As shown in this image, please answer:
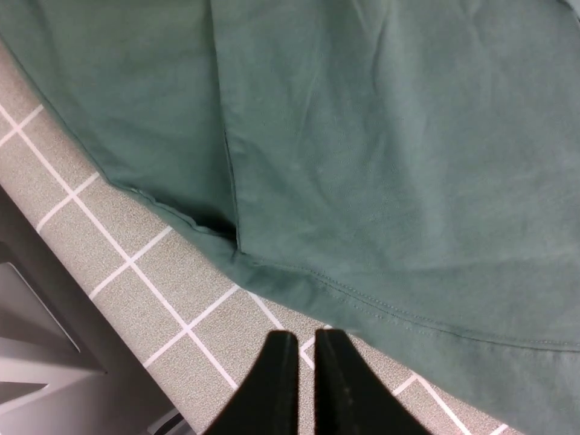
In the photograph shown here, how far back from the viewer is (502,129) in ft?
0.919

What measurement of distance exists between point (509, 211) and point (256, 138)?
134 mm

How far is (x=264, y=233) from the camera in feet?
0.903

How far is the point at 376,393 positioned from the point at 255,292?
20.5cm

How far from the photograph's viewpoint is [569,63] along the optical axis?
0.280m

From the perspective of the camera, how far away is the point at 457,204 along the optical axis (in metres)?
0.279

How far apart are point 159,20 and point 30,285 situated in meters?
0.331

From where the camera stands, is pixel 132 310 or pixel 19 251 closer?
pixel 132 310

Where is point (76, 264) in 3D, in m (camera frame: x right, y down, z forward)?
(-0.120, 0.027, 0.309)

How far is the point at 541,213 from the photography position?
10.90 inches

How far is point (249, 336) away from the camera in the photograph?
29.8cm

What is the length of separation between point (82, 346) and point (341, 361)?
1.558ft

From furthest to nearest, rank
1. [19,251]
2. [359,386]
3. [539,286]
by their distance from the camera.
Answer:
[19,251]
[539,286]
[359,386]

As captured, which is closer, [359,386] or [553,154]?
[359,386]

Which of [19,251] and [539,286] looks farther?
[19,251]

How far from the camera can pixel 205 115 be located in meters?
0.295

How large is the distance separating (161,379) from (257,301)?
0.230 feet

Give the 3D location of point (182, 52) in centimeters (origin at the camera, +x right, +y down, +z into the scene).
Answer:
(-5.8, -8.9, 29.8)

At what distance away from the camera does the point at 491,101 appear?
0.281 metres

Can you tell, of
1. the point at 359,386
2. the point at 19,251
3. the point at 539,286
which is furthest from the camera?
the point at 19,251

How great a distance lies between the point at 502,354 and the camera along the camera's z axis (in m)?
0.275

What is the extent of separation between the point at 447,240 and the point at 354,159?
0.063m

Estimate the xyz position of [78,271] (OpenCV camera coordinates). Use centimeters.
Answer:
(-11.9, 3.1, 30.9)
